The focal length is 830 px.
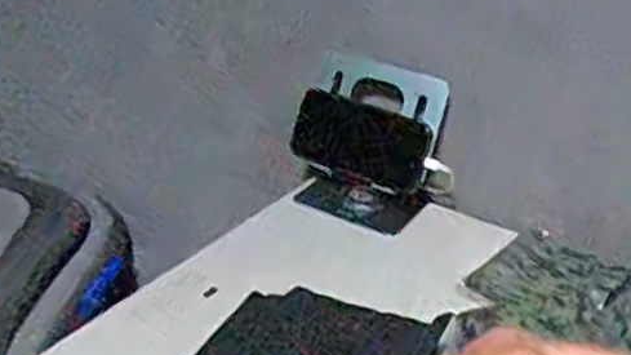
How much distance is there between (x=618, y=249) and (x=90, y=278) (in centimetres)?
74.0

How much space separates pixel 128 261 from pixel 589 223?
0.678 metres

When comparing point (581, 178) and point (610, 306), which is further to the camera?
point (581, 178)

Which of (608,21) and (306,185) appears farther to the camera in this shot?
(306,185)

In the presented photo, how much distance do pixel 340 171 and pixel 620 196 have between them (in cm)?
29.7

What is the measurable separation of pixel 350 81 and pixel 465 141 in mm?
138

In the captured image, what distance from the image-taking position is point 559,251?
84.3 cm

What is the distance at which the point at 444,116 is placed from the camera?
870 mm

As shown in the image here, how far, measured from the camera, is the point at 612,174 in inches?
33.05

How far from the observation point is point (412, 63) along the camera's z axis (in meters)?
0.867

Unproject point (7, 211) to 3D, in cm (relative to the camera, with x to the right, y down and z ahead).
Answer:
(-45.2, 4.7, 129.9)

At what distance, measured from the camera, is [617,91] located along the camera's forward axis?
0.826 m

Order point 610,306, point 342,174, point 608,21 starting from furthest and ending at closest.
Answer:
point 342,174 → point 608,21 → point 610,306

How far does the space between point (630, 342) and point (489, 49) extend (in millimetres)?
328

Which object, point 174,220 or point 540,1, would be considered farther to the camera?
point 174,220

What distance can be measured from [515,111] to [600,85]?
0.092 m

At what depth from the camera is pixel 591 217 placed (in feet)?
2.796

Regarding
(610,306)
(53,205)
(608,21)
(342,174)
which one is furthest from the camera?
(53,205)

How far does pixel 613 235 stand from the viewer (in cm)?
84.3

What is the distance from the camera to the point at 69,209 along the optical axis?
1205mm

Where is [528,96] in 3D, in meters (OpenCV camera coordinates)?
(0.223, -0.085, 0.849)

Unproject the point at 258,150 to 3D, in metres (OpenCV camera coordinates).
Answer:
(-0.083, -0.041, 1.257)

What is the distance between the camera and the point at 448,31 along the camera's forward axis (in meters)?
0.846
